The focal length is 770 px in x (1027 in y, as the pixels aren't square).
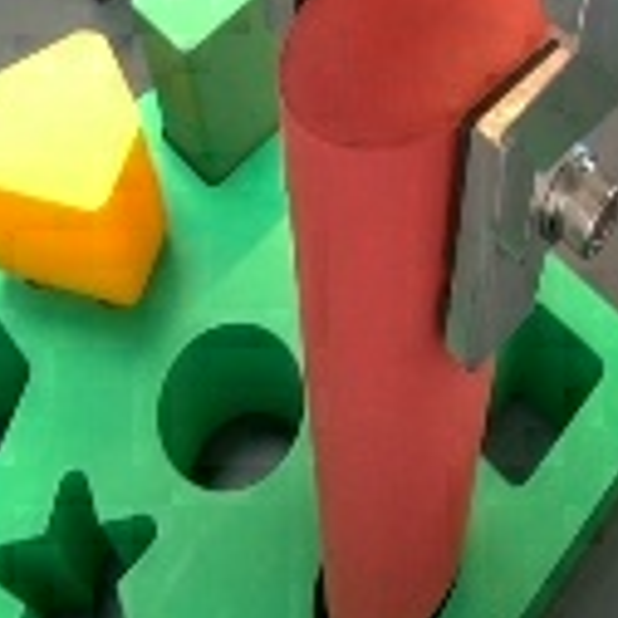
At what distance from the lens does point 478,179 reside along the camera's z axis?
0.373 feet

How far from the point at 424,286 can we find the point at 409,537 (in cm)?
6.7

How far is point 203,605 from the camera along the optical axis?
0.797 feet

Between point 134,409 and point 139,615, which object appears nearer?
point 139,615

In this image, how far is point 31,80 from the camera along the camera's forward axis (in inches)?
11.18

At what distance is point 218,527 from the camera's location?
0.255 m

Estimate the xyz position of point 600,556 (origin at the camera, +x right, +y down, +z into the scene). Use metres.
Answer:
(0.114, 0.072, 0.288)

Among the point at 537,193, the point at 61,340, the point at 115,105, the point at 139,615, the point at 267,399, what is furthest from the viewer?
the point at 267,399

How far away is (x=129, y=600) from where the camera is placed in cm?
24.6

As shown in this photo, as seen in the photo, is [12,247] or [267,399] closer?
[12,247]

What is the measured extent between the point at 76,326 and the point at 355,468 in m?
0.163

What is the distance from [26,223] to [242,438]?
0.106 metres

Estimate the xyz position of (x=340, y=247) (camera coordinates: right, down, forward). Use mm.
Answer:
(5, -7, 129)

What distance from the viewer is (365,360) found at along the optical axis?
0.474 ft

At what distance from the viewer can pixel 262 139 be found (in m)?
0.330

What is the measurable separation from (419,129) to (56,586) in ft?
0.719

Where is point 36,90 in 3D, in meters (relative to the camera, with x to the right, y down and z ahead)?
(-0.095, -0.057, 0.281)

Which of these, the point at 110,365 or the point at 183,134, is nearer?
the point at 110,365

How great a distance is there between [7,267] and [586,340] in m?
0.215

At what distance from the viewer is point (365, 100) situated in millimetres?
116

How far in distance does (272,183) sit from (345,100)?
0.207 metres

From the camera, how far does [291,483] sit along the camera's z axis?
0.259 meters

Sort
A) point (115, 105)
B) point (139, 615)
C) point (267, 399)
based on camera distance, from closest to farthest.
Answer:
point (139, 615) < point (115, 105) < point (267, 399)
